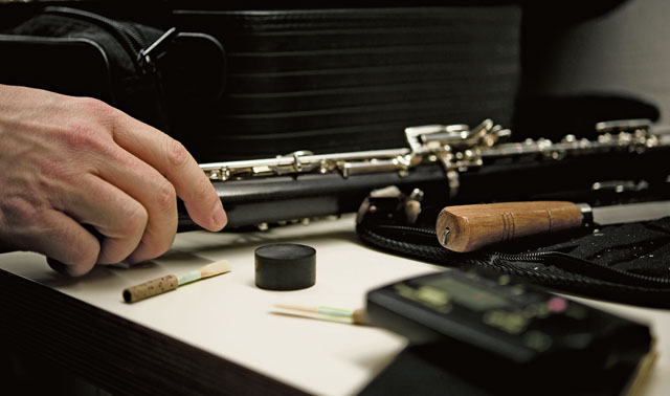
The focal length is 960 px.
the cork piece seen at (150,288) width estimate: 0.3in
line length the cork piece seen at (150,288) to the wooden handle tool seen at (503,222): 7.8in
the cork piece seen at (150,288) max extent: 1.1in
